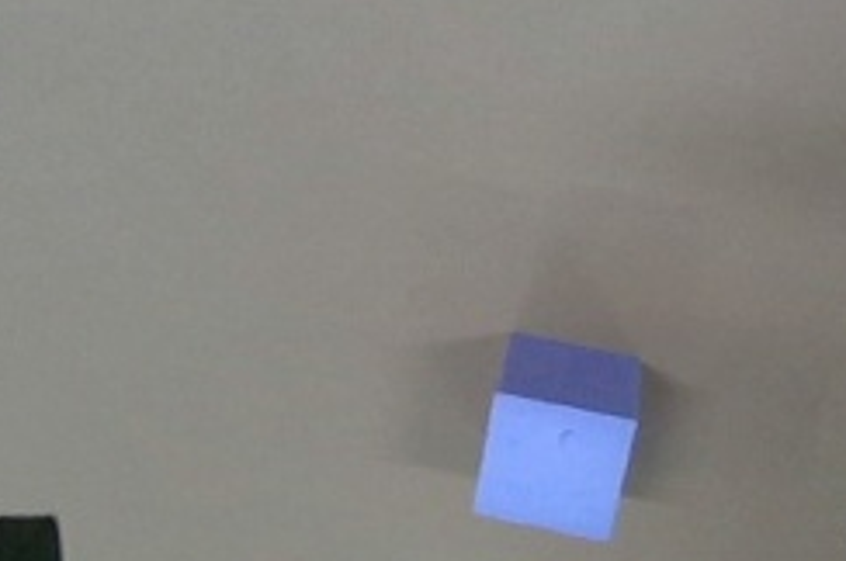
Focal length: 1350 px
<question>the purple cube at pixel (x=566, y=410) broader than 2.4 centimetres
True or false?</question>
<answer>true</answer>
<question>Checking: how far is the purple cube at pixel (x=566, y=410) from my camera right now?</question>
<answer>approximately 56.3 centimetres</answer>
